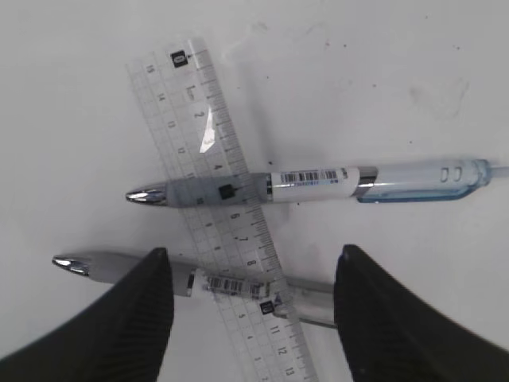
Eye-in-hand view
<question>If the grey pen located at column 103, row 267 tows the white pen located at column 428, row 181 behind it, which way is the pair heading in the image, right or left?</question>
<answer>left</answer>
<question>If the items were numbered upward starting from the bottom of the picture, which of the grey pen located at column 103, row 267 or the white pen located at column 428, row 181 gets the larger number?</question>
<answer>the white pen</answer>
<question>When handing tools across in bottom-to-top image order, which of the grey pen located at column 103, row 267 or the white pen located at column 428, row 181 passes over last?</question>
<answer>the white pen</answer>
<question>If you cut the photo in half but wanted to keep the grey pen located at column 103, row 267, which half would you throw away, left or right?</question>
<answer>right</answer>
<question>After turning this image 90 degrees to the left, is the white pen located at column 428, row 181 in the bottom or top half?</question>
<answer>top</answer>
